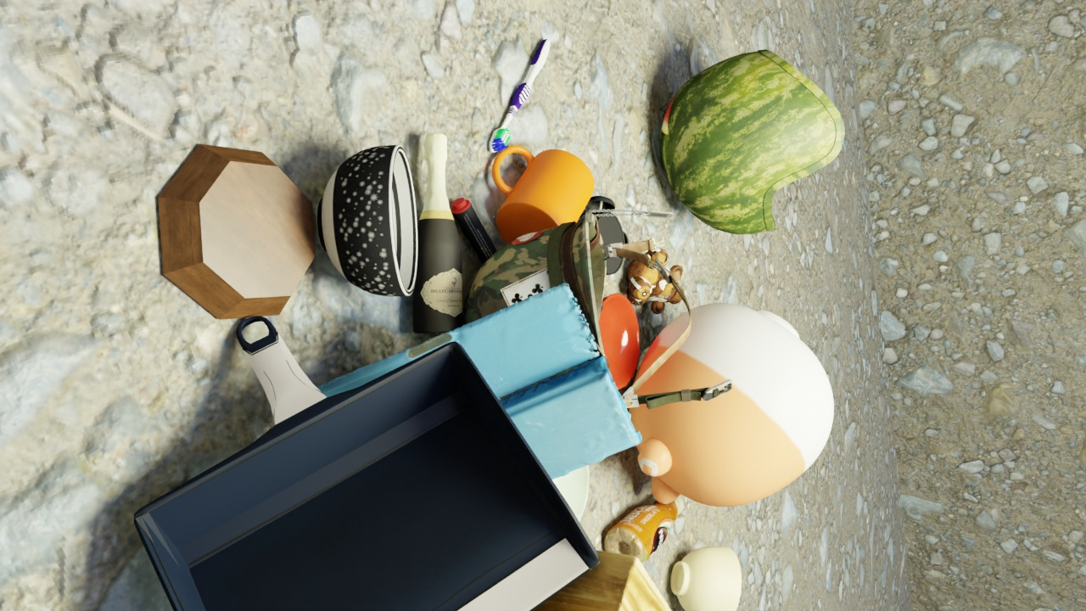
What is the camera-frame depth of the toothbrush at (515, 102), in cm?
86.8
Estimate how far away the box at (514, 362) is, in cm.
64.3
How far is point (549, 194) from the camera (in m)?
0.801
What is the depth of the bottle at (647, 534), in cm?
105.9
